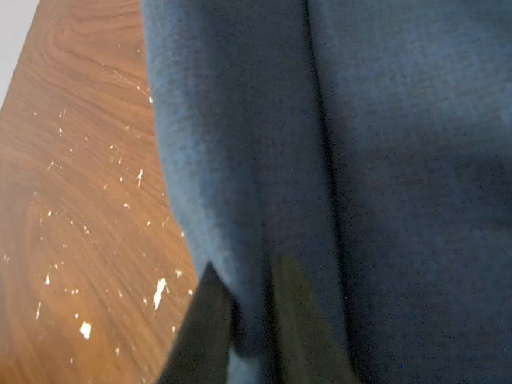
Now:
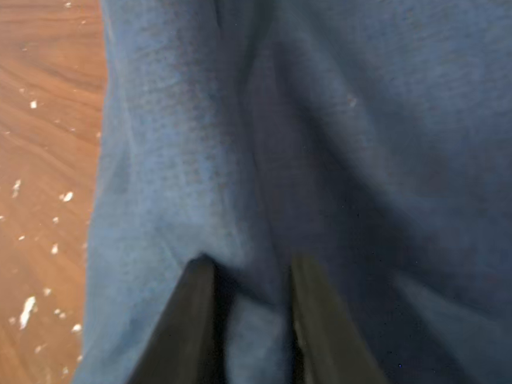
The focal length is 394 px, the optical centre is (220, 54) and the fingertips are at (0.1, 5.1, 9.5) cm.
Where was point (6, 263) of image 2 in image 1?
[134, 247]
